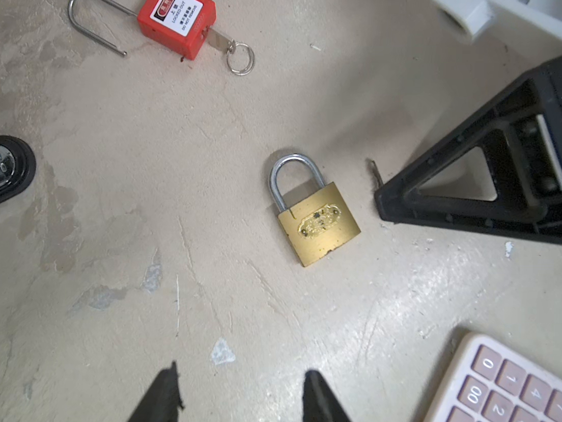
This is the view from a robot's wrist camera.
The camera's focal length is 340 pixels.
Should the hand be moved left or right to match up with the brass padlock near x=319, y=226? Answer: Right.
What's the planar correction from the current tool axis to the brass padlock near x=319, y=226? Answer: 2.2 in right; 1.4 in down.
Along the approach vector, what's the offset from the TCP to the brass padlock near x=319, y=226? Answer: 5.6 in.
